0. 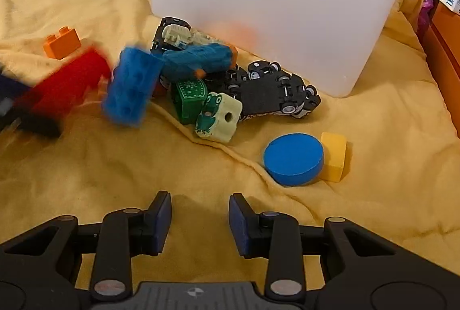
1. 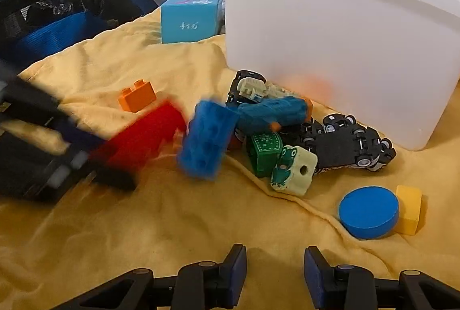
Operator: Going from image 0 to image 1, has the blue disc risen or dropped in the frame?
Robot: dropped
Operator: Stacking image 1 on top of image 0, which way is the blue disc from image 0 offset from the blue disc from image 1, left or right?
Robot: left
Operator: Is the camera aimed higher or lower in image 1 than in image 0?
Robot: higher
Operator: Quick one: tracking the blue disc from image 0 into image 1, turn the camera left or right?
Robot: right
